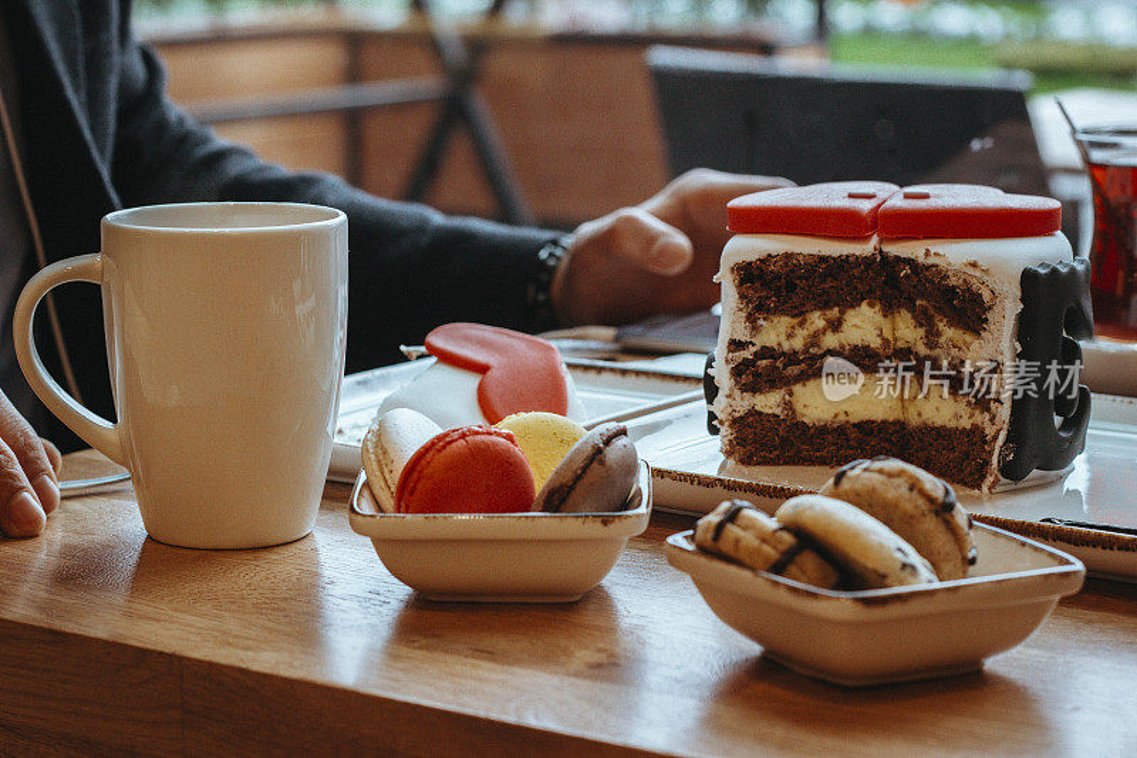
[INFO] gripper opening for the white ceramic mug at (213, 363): 0.10 m.
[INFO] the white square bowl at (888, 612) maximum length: 0.10 m.
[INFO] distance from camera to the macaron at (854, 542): 0.52 m.
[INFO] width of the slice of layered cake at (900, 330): 0.13 m.
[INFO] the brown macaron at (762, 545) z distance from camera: 0.52 m.
